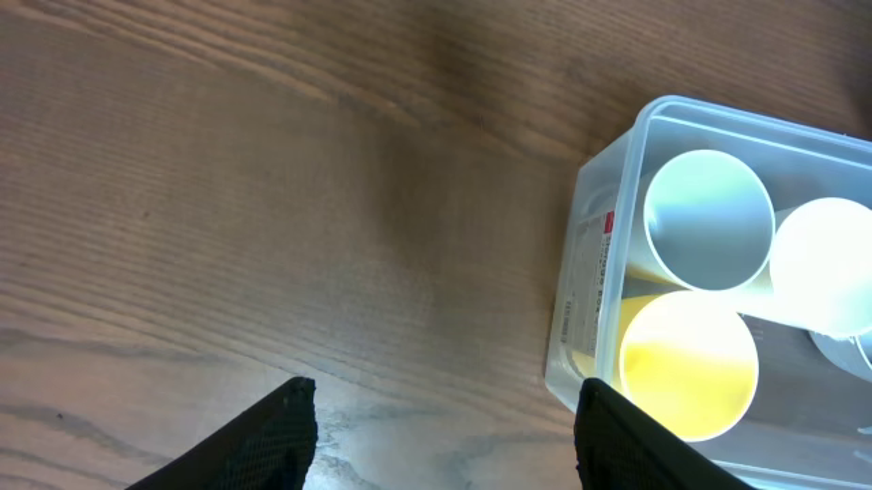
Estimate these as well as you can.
In the plane at right angles to the fingers, the tool must move to align with the container at pixel (797, 444) by 26.5 cm to the right and 20.1 cm down.
Depth-wise, along the approach, the yellow cup at pixel (688, 365) lies in front of the fingers by 11.8 cm.
I need to move sideways to line up with the yellow cup at pixel (688, 365), and the move is 13.8 cm to the right.
Moving straight along its axis, the tool tip reaches the level of the container at pixel (797, 444) after 15.5 cm.
